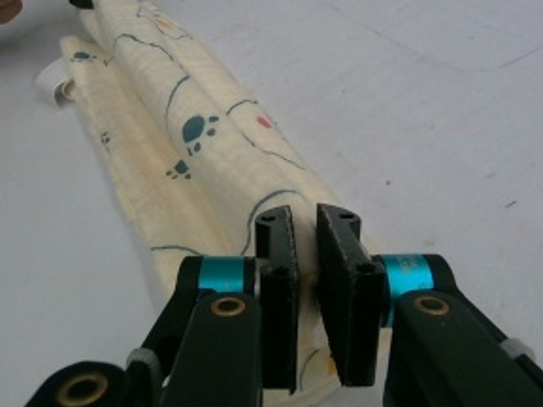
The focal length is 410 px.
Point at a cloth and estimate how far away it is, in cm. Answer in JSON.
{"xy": [204, 164], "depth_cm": 16.0}
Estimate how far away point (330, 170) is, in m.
0.178
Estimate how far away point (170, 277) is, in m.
0.164
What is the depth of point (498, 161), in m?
0.158
